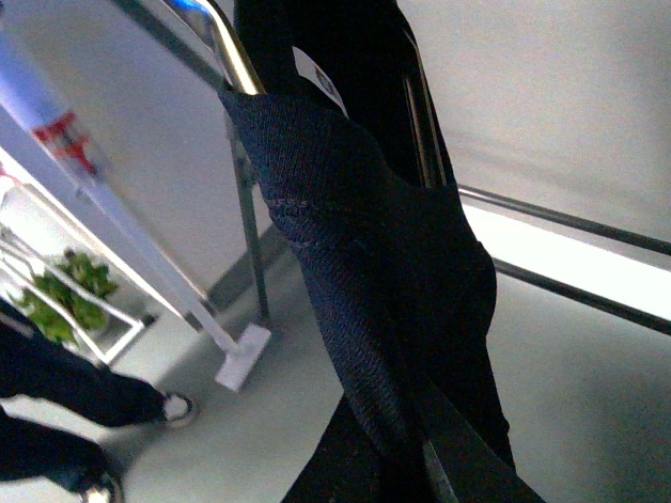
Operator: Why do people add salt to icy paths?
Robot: Salt lowers the freezing point of water, which helps the ice melt.
Operator: The point at 236,61 or the white pole at 104,200: which one is farther away from the camera? Reply in plain English.
Robot: It would be the white pole.
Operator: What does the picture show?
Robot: It shows a dark cloth close up next to gold-coloured rods, with metal poles, a green plant and someone's legs in the blurry background.
Operator: Is it the spot at pixel 27,128 or the spot at pixel 332,485 that's farther from the camera? Reply in plain English.
Robot: I'd go with the spot at pixel 27,128.
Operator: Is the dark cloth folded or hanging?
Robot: Hanging
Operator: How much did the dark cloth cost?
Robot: I can't tell its price from a photo.
Operator: How far back from the lens is the clothes at 359,276? (in millimeters) Reply in plain English.
Robot: Its depth is about 72 millimeters.
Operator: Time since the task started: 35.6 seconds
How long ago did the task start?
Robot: The task started 35.6 seconds ago.
Operator: How far back from the lens is the spot at pixel 18,62? (in millimeters) Reply in plain English.
Robot: The camera is 775 millimeters from the spot at pixel 18,62.
